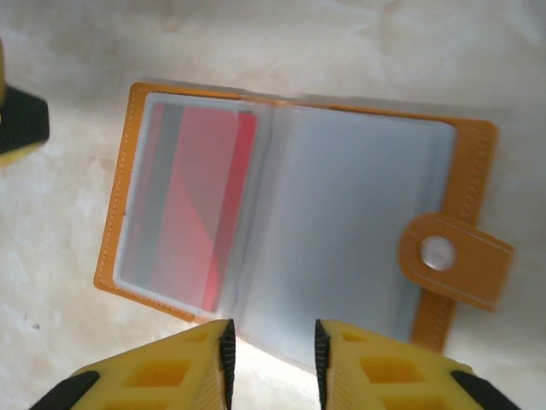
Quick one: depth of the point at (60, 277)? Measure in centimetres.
about 18.3 centimetres
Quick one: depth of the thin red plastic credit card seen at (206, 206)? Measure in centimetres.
about 14.4 centimetres
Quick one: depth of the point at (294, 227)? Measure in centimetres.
about 12.9 centimetres
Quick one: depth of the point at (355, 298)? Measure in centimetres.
about 11.7 centimetres
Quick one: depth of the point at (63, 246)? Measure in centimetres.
about 18.3 centimetres
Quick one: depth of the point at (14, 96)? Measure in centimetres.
about 10.4 centimetres
